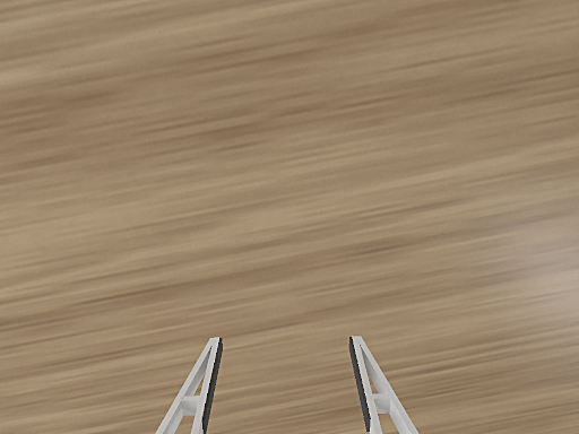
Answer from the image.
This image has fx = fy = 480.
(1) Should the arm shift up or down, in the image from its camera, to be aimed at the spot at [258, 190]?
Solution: up
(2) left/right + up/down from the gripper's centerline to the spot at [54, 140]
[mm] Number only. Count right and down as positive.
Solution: (-95, -44)
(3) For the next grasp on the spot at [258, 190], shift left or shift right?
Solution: left
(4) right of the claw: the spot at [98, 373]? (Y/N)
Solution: N.
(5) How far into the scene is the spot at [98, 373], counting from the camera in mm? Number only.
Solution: 246
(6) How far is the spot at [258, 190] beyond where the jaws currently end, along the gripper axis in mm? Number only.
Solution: 86
